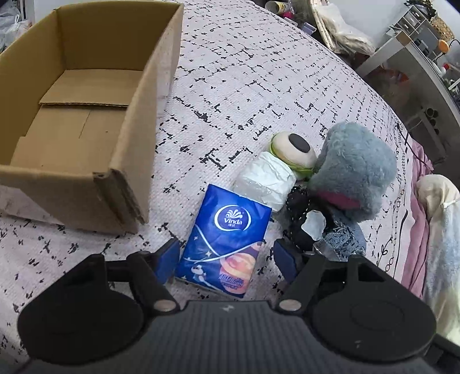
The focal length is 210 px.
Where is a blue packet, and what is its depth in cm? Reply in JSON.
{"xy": [224, 243], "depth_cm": 13.7}
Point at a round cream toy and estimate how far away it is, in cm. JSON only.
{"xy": [289, 147], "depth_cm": 18.3}
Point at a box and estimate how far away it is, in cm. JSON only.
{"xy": [86, 79], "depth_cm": 18.1}
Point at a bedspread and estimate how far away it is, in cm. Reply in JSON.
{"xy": [251, 78], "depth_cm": 26.1}
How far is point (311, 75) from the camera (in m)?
0.335
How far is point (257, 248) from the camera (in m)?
0.139
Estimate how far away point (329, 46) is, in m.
0.548
